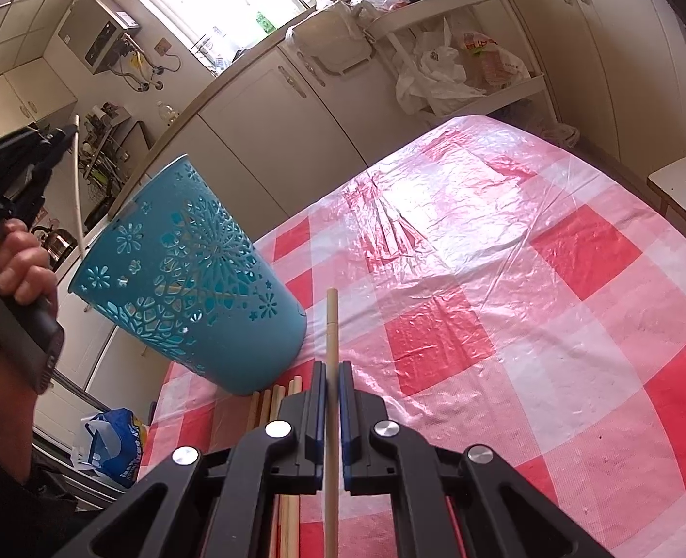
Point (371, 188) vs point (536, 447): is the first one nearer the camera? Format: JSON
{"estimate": false}

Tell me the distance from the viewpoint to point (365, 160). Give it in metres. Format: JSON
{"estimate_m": 0.980}

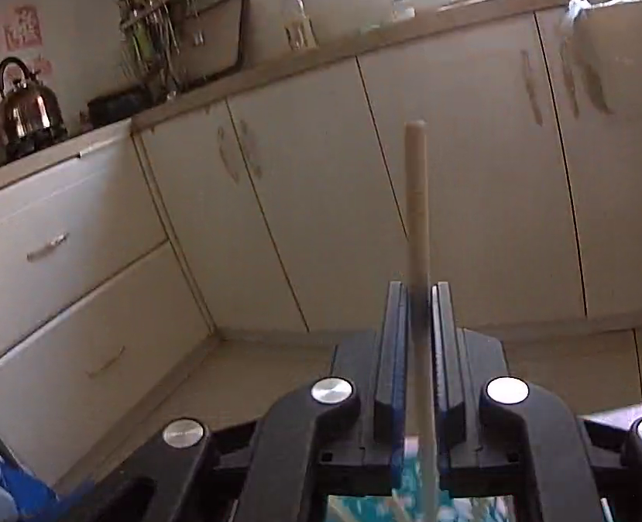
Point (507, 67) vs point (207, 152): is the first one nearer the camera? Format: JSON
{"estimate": true}

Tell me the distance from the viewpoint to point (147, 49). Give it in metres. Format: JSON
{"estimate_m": 1.606}

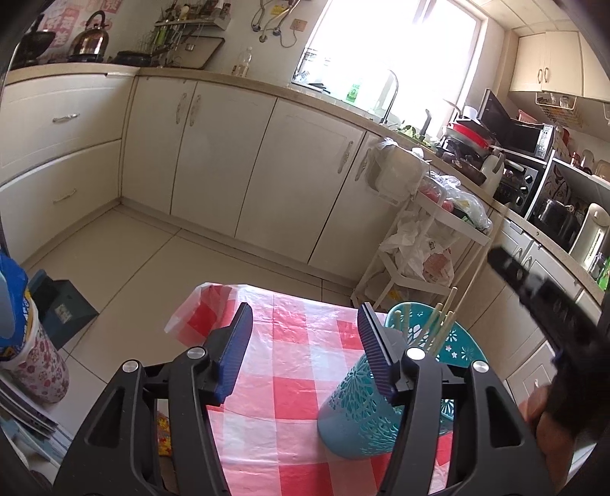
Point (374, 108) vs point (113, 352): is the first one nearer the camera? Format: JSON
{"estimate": false}

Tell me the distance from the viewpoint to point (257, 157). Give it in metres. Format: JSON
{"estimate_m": 0.895}

